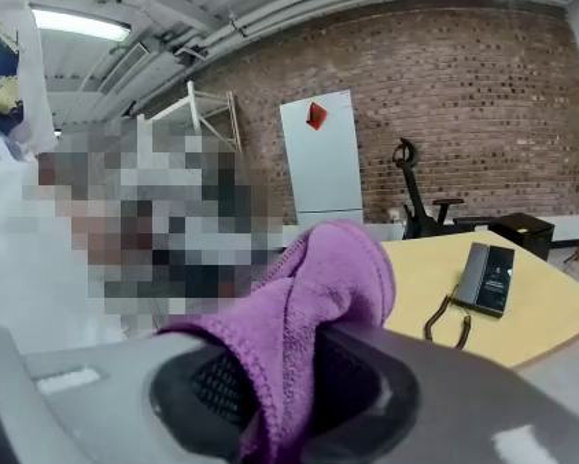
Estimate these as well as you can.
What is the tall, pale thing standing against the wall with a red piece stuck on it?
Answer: It looks like a fridge.
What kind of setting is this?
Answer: It is an indoor room with a brick wall and exposed pipes along the ceiling.
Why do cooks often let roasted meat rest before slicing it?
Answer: Resting helps the meat hold on to more of its juices when it is cut.
What is the distance between the camera and pixel (235, 87)?
Answer: approximately 1.94 metres
Please estimate how far pixel (456, 196) lies from the purple cloth at (317, 279).
Answer: approximately 2.11 metres
Camera-to-pixel (210, 40) range?
Answer: approximately 1.47 metres
The purple cloth at (317, 279) is how far from the camera?
Answer: approximately 0.10 metres
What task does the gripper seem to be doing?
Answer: Holding or moving a cloth
